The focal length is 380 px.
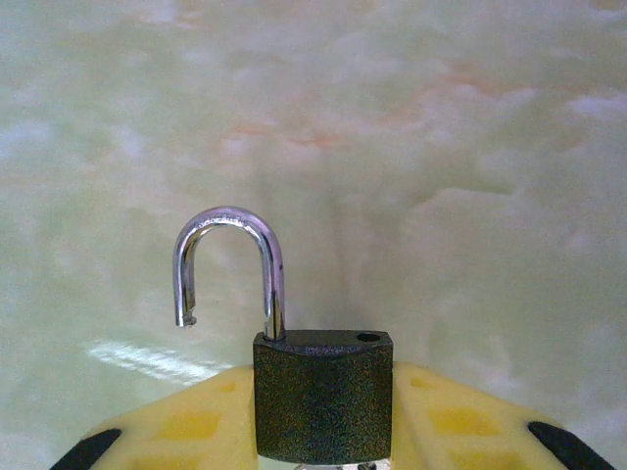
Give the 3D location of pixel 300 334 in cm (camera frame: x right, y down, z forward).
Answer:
(-0.4, 2.3, 9.0)

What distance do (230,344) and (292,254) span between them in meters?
0.033

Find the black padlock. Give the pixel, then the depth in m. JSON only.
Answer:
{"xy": [323, 397], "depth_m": 0.079}

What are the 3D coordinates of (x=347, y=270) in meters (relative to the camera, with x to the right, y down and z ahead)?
(0.009, 0.010, 0.110)

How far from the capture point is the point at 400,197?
0.107 meters

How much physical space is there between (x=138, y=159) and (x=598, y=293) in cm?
13.7

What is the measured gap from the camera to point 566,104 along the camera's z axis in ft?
0.335

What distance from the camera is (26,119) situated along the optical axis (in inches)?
4.54

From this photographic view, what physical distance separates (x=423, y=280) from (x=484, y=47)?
2.60 inches

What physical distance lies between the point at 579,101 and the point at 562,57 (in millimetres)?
13

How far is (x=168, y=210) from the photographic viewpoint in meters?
0.113

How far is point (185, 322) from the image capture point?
91 millimetres

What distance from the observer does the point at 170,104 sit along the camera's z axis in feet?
0.365

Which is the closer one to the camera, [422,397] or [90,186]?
[422,397]

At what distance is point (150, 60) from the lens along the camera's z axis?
11.1cm

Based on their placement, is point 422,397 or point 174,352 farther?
point 174,352

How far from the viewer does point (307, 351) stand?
8.0 centimetres
